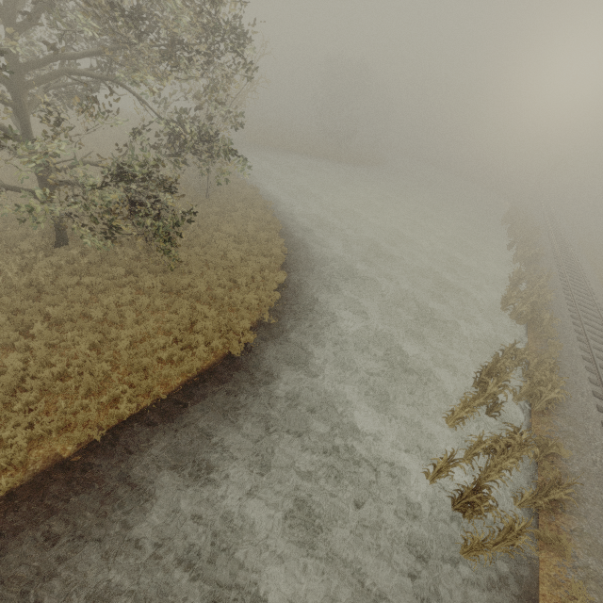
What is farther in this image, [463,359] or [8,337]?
[463,359]

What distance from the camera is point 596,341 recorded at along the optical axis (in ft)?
56.8

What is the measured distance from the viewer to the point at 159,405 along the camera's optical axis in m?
9.03

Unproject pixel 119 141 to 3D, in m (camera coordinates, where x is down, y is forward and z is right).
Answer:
(-14.17, 26.75, -16.18)

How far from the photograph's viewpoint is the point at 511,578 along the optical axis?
7.74 meters

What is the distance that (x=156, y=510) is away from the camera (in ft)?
23.4

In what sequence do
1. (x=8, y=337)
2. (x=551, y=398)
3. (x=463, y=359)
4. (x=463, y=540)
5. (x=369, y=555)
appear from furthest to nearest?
(x=463, y=359)
(x=551, y=398)
(x=8, y=337)
(x=463, y=540)
(x=369, y=555)

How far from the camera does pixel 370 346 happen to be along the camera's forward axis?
13.7 m

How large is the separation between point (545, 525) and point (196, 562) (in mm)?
9432

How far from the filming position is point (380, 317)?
15.7m

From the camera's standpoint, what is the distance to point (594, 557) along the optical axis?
26.2ft

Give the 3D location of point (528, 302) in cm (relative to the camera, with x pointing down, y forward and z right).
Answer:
(9, 1908, 1434)

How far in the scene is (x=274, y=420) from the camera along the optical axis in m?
9.64

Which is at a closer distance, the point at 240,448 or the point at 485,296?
the point at 240,448

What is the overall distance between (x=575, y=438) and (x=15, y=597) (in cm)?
1646

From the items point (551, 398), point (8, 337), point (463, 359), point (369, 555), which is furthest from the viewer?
point (463, 359)

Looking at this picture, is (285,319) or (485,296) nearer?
(285,319)

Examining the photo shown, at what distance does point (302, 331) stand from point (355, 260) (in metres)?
8.79

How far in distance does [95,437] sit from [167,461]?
190cm

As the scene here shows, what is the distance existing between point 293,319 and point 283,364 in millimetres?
2702

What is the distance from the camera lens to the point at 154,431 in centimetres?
845
